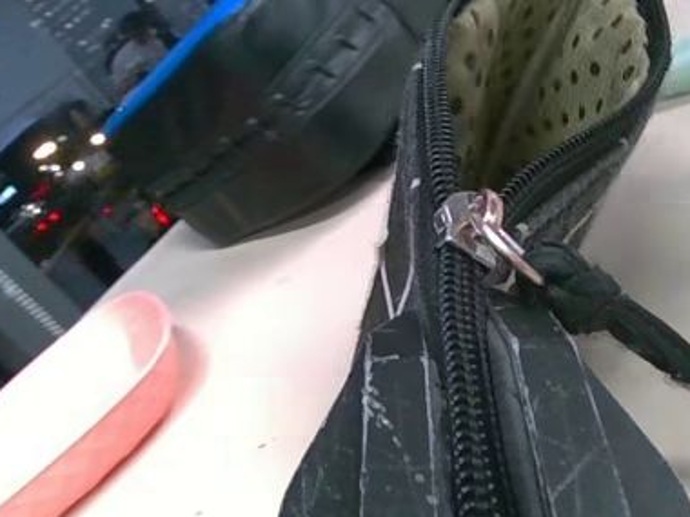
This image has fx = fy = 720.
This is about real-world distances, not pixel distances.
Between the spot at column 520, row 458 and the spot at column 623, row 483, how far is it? About 0.9 centimeters.
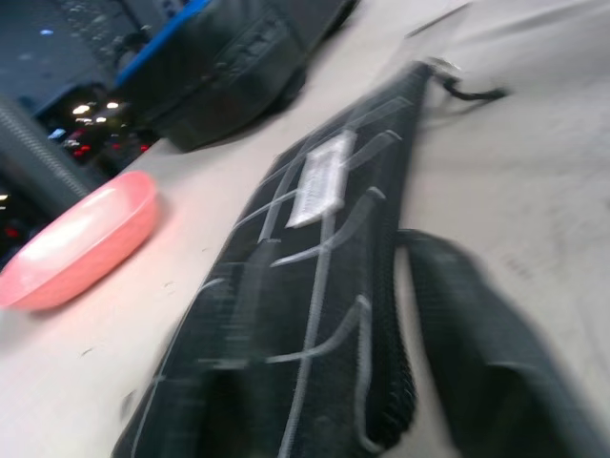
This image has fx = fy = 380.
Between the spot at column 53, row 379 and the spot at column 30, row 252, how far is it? About 17.2 centimeters.
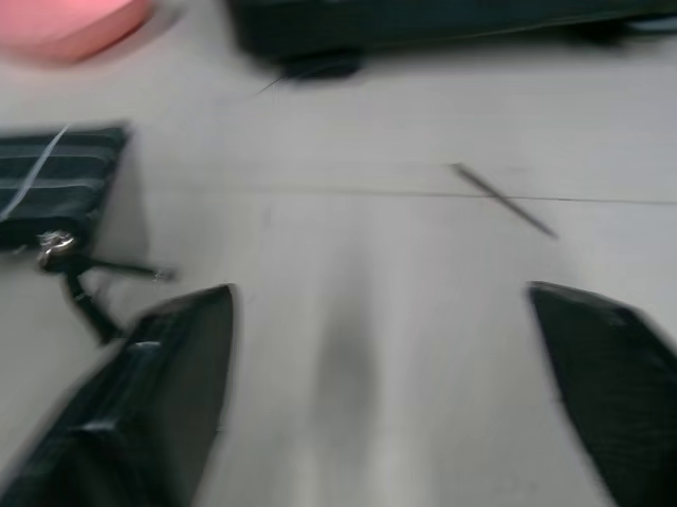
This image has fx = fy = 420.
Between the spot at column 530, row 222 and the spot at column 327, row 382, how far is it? About 12.7 centimeters.
